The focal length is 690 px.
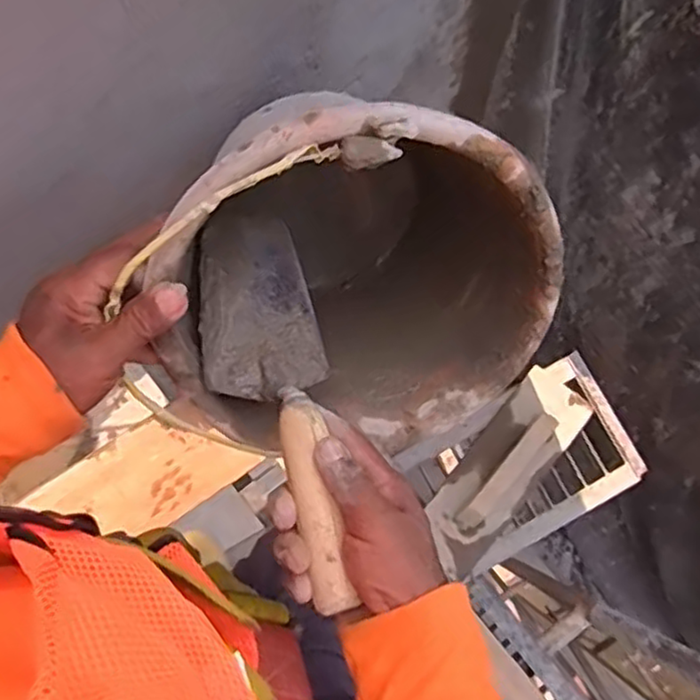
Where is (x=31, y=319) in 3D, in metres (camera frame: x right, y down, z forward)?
(-0.180, -0.017, 0.391)

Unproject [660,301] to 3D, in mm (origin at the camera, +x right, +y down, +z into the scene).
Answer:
(645, -101, 1440)

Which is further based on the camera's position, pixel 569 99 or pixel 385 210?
pixel 569 99

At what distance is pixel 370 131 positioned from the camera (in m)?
0.392

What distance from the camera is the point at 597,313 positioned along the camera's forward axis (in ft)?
5.628

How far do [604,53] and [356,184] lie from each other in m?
0.767

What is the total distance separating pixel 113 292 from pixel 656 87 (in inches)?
38.90

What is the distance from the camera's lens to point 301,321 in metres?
0.517

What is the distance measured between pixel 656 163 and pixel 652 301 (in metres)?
0.378

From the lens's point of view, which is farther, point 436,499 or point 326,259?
point 436,499

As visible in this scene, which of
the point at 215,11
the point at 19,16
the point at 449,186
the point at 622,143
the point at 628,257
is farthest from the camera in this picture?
the point at 628,257

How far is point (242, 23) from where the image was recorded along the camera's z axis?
1.659 ft

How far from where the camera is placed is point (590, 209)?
1.485 metres

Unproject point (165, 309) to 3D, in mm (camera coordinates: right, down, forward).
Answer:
(-110, -24, 415)

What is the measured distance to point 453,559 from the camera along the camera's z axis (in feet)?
4.086

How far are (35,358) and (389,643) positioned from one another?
0.820 ft

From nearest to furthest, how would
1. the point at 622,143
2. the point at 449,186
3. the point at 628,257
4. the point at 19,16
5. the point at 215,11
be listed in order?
the point at 19,16, the point at 215,11, the point at 449,186, the point at 622,143, the point at 628,257

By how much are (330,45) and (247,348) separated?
0.292 m

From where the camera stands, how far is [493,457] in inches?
49.37

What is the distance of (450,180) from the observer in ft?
2.056

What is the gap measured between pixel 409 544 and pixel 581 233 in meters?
1.322

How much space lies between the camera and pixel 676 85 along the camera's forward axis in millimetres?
1043
